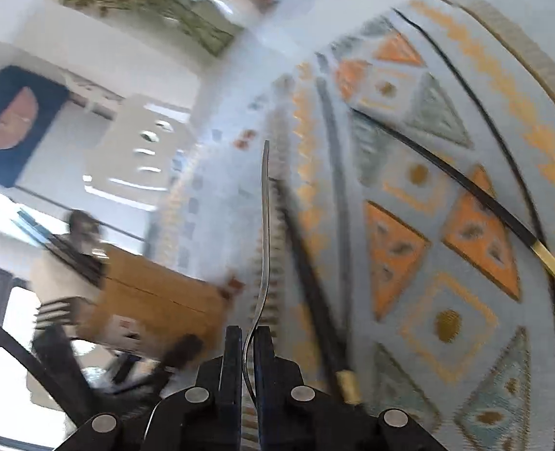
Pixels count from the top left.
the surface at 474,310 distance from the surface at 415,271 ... 4 centimetres
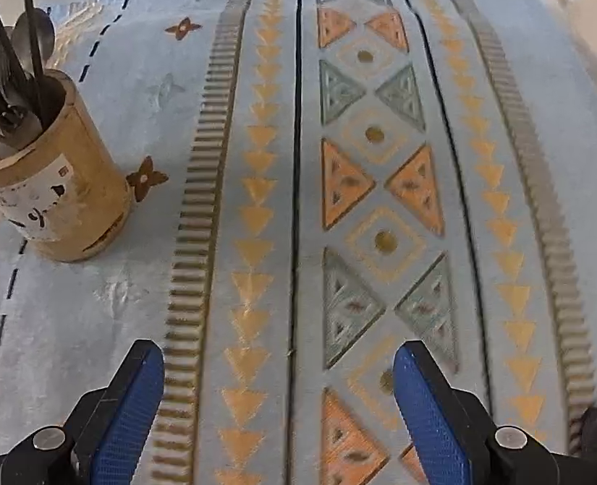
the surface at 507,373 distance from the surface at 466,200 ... 13 centimetres
